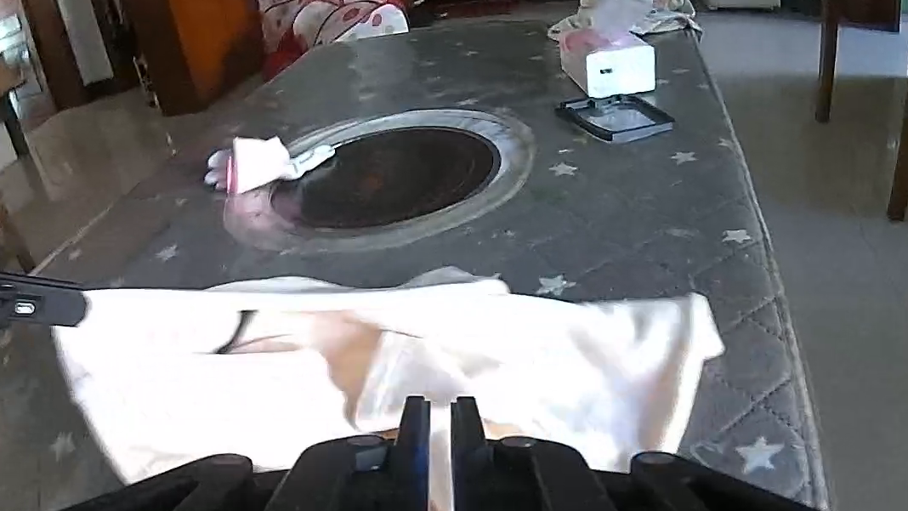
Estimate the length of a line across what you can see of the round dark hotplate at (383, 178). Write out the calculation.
True size ≈ 23.5 cm
Endpoints: (272, 206), (498, 150)
Size in pixels = √((498 − 272)² + (206 − 150)²) = 233 px
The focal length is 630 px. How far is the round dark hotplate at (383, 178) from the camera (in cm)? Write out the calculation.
Distance from the camera = focal length × true size ÷ size in pixels = 630 × 23.5 ÷ 233 = 63.5 cm
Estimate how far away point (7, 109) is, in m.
3.402
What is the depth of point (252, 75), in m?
3.818
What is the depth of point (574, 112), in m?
0.658
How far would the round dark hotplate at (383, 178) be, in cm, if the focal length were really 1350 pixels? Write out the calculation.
Distance from the camera = focal length × true size ÷ size in pixels = 1350 × 23.5 ÷ 233 = 136.2 cm
